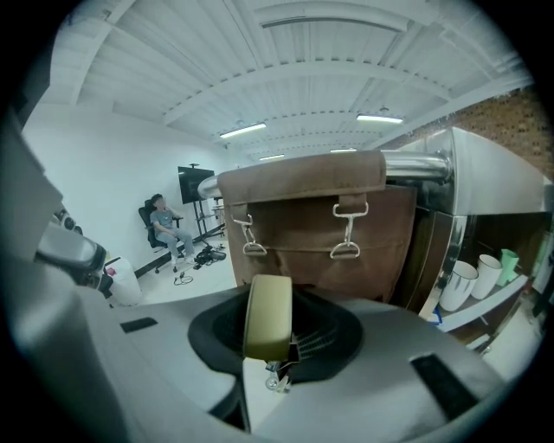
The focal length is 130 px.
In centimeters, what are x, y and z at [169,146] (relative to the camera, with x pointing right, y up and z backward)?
(-239.2, 158.5, -215.8)

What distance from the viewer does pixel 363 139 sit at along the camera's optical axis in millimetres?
3657

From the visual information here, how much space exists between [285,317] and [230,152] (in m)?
4.837

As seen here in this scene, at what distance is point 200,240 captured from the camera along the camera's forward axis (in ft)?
9.268

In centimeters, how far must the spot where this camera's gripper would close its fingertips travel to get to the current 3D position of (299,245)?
6.2

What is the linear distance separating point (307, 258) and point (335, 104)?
3.611m

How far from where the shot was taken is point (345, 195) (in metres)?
0.098

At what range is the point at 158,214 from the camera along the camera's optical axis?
1804 millimetres

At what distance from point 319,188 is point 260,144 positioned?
4713mm

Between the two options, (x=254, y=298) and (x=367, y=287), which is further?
(x=367, y=287)

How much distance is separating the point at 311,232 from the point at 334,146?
516.6cm

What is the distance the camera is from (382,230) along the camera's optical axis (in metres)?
0.124

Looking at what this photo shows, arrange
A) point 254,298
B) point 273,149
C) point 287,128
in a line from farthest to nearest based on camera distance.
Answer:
point 273,149
point 287,128
point 254,298

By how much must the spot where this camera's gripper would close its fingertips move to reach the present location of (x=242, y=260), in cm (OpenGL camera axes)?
(-5.1, -1.6, -9.9)

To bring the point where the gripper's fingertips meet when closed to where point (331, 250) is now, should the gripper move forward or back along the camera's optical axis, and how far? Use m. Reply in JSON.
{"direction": "forward", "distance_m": 0.036}

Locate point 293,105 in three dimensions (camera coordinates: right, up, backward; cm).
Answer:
(34.0, 250.7, -235.8)

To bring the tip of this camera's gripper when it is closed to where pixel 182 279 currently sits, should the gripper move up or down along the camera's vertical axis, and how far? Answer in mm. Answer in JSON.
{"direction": "down", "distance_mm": 884}

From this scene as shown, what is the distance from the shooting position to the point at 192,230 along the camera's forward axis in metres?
2.767

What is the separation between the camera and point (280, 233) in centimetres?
15.7

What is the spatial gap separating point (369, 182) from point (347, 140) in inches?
205.43

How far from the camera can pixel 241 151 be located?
171.43 inches

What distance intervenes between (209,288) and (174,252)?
0.992 metres

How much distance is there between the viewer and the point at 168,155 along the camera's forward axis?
2.162 m

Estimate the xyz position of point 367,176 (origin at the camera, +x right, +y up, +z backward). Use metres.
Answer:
(0.071, 0.033, -0.089)

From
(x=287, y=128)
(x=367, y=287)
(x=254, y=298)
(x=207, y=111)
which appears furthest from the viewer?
(x=287, y=128)

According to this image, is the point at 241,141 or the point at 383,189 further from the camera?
the point at 241,141

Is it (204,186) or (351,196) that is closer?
(351,196)
